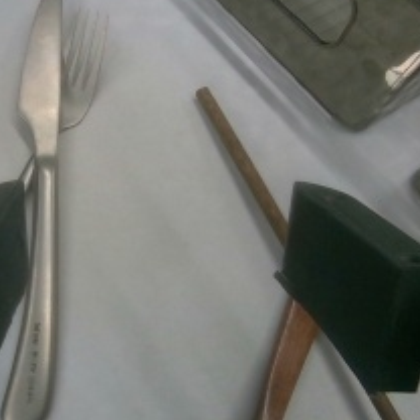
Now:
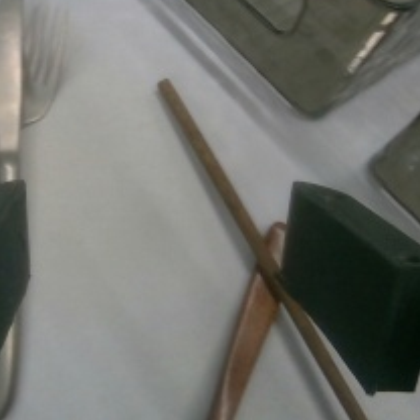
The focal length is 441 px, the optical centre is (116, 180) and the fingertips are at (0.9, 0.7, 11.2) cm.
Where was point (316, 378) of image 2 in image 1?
[358, 397]
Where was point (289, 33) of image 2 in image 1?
[335, 44]
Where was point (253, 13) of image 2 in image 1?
[296, 22]
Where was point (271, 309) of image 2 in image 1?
[311, 326]
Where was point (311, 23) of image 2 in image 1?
[359, 34]
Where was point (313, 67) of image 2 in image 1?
[357, 79]
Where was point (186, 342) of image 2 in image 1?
[225, 356]
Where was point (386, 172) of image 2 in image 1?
out of view
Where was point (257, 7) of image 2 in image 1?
[300, 16]
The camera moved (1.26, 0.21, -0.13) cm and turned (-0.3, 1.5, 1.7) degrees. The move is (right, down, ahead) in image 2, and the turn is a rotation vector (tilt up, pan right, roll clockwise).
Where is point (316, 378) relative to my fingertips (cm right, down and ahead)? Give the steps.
Match in image 1: (358, 397)
Lens distortion: small
Without the rotation = (358, 397) rotated by (0.3, -1.5, -1.7) degrees = (349, 384)
Shift in x = 349 − 316 = 33 px
Pixels from centre = 349 − 116 = 233 px
Depth = (focal length × move right − pixels from centre × move ahead) / shift = (441 × 1.26 − 233 × (-0.13)) / 33 = (555.66 − (-30.29)) / 33 = 585.95 / 33 = 17.8 cm
Right of the camera ≈ 8.2 cm
Down from the camera ≈ 8.1 cm
From the fingertips = (right, down, depth) − fingertips = (8.2, 8.1, 17.8) − (0.9, 0.7, 11.2) = (7.3, 7.4, 6.6) cm
Is that point where the fingertips would close? no
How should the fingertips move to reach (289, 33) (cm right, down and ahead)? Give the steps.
Match in image 1: (335, 44)
Lens distortion: small
Without the rotation = (335, 44) rotated by (0.3, -1.5, -1.7) degrees = (317, 37)
Shift in x = 317 − 289 = 28 px
Pixels from centre = 317 − 116 = 201 px
Depth = (focal length × move right − pixels from centre × move ahead) / shift = (441 × 1.26 − 201 × (-0.13)) / 28 = (555.66 − (-26.13)) / 28 = 581.79 / 28 = 20.8 cm
Right of the camera = (x − centre x) × depth / focal length = (289 − 116) × 20.8 / 441 = 8.2 cm
Down from the camera = (y − centre y) × depth / focal length = (33 − 180) × 20.8 / 441 = -6.9 cm
From the fingertips = (right, down, depth) − fingertips = (8.2, -6.9, 20.8) − (0.9, 0.7, 11.2) = (7.3, -7.6, 9.6) cm
Is that point where the fingertips would close? no
